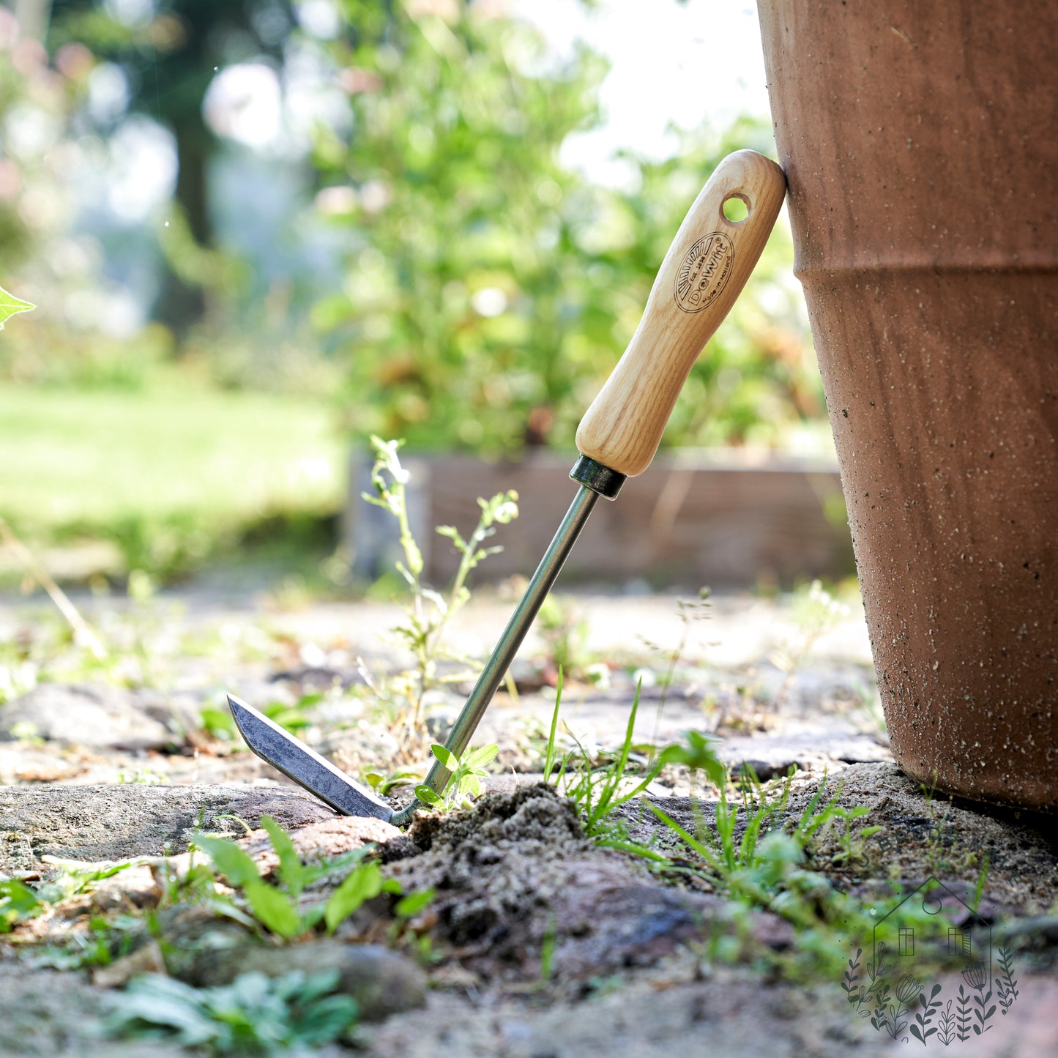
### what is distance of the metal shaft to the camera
Around 26.4 in.

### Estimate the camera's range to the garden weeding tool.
Around 26.1 in.

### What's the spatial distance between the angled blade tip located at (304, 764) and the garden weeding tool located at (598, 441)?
Around 7.0 in.

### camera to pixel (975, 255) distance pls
Around 24.1 in.

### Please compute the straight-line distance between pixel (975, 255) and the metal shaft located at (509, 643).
Around 9.1 in.

